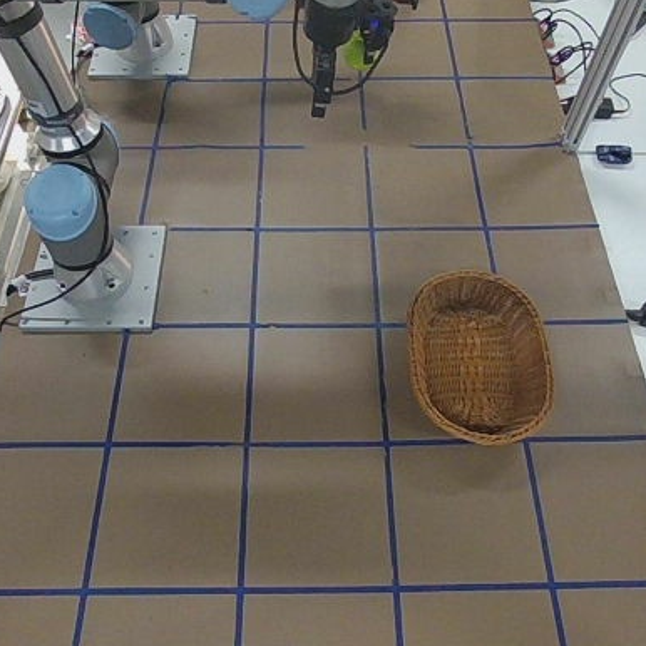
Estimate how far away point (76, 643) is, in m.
0.911
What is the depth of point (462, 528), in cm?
98.8
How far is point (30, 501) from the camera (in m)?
1.017
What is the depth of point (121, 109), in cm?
147.9
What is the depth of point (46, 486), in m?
1.031
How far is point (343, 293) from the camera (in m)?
1.221
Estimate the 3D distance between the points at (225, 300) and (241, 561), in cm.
49.8
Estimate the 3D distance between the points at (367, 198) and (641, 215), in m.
0.637
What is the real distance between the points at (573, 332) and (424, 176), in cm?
47.9
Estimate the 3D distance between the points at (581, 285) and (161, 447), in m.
0.860
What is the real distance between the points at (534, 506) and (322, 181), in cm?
80.6
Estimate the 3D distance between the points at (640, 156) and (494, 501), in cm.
101.2
